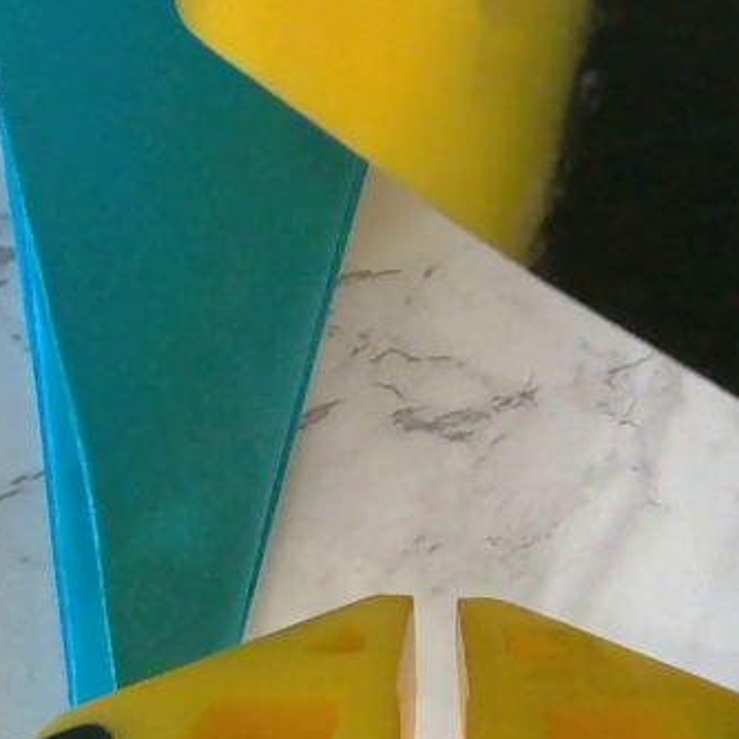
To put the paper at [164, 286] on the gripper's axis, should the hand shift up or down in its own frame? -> Up.
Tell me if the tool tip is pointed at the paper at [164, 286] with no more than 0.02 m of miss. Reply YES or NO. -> NO.
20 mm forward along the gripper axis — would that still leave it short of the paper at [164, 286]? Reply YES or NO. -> NO.
